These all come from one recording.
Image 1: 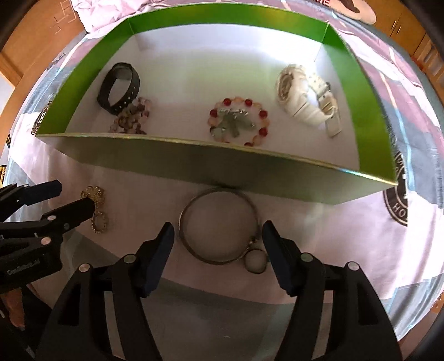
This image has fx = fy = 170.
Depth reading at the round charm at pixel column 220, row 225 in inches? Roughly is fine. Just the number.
5
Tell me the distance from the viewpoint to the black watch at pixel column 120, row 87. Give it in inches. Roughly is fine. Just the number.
7
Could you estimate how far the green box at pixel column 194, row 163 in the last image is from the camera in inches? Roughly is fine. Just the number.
4
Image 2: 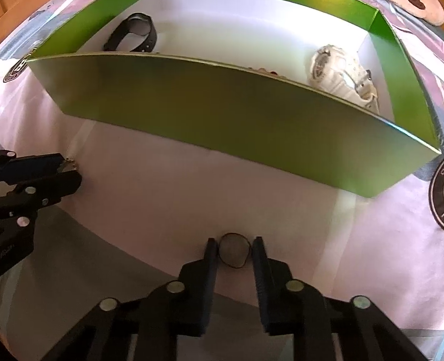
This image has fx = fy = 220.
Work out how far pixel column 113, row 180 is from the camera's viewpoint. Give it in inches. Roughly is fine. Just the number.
6
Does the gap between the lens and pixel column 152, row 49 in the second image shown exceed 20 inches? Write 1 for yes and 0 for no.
0
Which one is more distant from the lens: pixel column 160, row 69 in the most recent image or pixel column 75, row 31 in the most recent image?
pixel column 75, row 31 in the most recent image
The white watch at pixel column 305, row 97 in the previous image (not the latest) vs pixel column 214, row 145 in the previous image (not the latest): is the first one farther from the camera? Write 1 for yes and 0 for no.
1
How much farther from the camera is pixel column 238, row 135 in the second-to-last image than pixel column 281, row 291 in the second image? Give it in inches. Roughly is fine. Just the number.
3
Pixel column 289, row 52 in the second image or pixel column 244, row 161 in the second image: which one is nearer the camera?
pixel column 244, row 161 in the second image
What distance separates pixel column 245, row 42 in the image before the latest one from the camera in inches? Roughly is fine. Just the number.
7
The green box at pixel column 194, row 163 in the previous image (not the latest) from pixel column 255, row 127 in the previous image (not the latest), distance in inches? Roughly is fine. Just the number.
3
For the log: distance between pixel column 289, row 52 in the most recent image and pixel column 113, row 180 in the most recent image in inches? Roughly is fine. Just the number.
8
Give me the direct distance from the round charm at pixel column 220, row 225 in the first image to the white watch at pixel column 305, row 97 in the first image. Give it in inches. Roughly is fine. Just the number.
5
